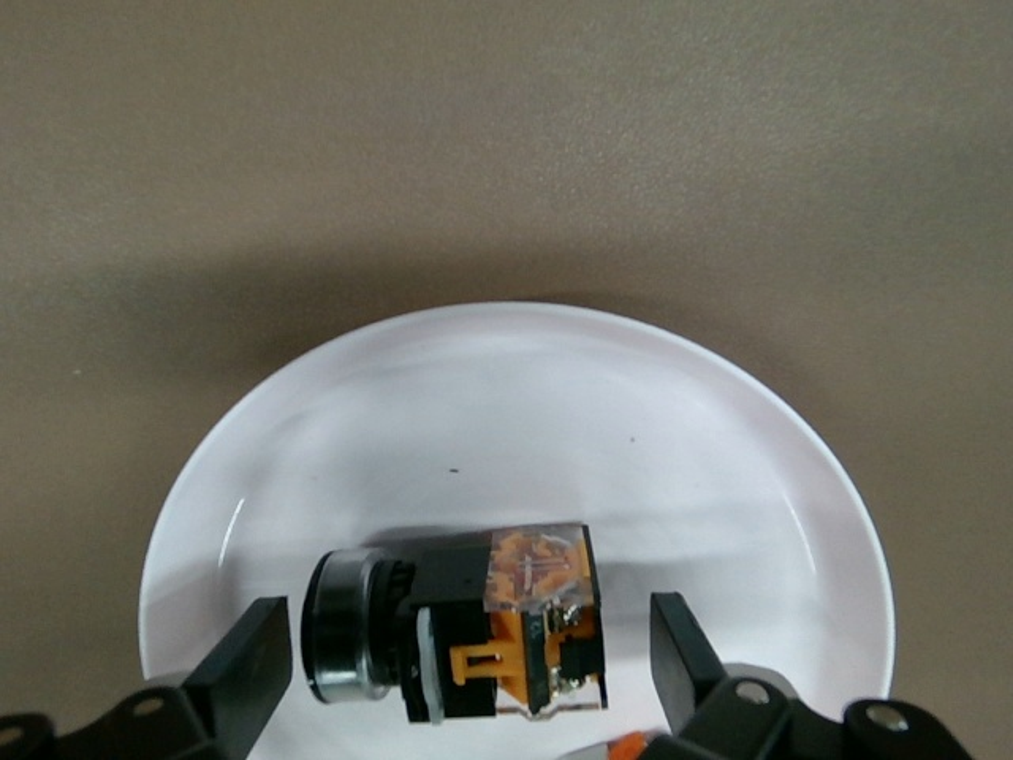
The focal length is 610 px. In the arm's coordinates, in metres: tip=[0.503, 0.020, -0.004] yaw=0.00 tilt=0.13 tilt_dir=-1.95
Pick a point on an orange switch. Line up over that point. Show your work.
Orange switch: pixel (459, 626)
Going straight down, the gripper lands at: (469, 605)
Offset right in the image ≈ 0.002 m
Offset up in the image ≈ 0.016 m, ignoring height (the point only appears below the landing spot because of the viewpoint)
Image right, in the arm's axes = (cos(yaw), sin(yaw)) = (cos(0.00), sin(0.00)) = (1.000, 0.000)
Image up, in the arm's axes = (-sin(yaw), cos(yaw)) = (0.000, 1.000)
Move = offset right * image right + offset up * image up = 0.002 * (1.000, 0.000) + 0.016 * (0.000, 1.000) = (0.002, 0.016) m
Goal = tip + move = (0.503, 0.020) + (0.002, 0.016) = (0.505, 0.036) m
Length of the move = sqrt(0.002^2 + 0.016^2) = 0.016 m
Lined up before the move (within 0.02 m)? 0.016 < 0.02, so yes
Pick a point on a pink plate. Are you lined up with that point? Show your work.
Pink plate: pixel (475, 396)
Going straight down, the gripper lands at: (469, 605)
Offset right in the image ≈ 0.004 m
Offset up in the image ≈ 0.059 m
Image right, in the arm's axes = (cos(yaw), sin(yaw)) = (cos(0.00), sin(0.00)) = (1.000, 0.000)
Image up, in the arm's axes = (-sin(yaw), cos(yaw)) = (0.000, 1.000)
Move = offset right * image right + offset up * image up = 0.004 * (1.000, 0.000) + 0.059 * (0.000, 1.000) = (0.004, 0.059) m
Goal = tip + move = (0.503, 0.020) + (0.004, 0.059) = (0.507, 0.079) m
Length of the move = sqrt(0.004^2 + 0.059^2) = 0.059 m
Lined up (within 0.02 m)? 0.059 >= 0.02, so no
